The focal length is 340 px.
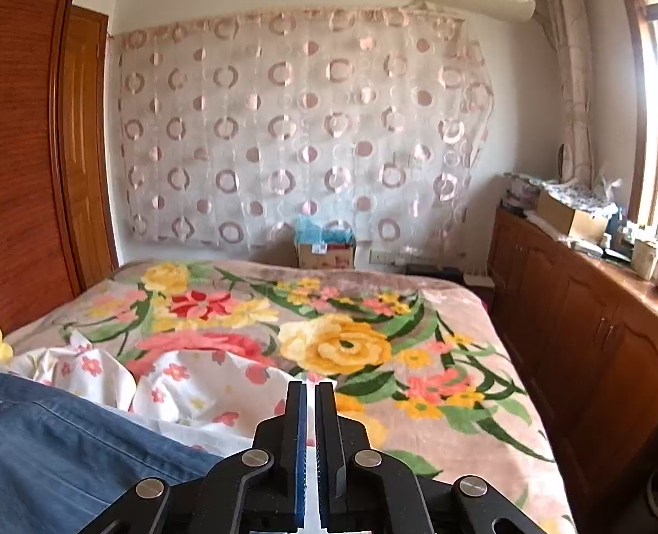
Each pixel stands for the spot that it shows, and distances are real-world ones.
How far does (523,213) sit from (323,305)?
1.22 metres

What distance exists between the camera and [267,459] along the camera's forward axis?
0.232 feet

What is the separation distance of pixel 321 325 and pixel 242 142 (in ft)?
4.36

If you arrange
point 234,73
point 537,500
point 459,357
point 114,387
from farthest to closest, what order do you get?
point 234,73 → point 459,357 → point 114,387 → point 537,500

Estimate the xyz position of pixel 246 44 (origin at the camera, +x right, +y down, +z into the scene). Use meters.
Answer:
(-0.439, -1.296, 1.618)

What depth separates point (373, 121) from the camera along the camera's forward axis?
1.75 metres

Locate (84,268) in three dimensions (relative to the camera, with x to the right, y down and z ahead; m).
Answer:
(-1.042, -0.026, 1.190)

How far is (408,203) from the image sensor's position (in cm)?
188.0

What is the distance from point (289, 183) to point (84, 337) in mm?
1421

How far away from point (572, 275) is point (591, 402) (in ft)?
1.66

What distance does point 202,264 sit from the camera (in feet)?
4.24

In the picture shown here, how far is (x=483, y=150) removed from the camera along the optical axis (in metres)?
1.75

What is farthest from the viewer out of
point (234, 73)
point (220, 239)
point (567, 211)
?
point (220, 239)

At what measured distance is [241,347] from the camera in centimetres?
82.7

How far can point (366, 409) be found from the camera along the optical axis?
0.64 meters

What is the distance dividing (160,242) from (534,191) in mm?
2238

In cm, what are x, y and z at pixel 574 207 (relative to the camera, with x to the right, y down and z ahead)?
(105.3, -28.7, 117.3)

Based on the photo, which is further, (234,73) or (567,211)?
(234,73)

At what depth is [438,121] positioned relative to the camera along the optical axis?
5.592 ft

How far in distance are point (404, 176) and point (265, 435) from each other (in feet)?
6.19

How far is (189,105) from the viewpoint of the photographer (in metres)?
1.74

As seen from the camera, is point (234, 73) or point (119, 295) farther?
point (234, 73)

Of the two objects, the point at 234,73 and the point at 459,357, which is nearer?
the point at 459,357
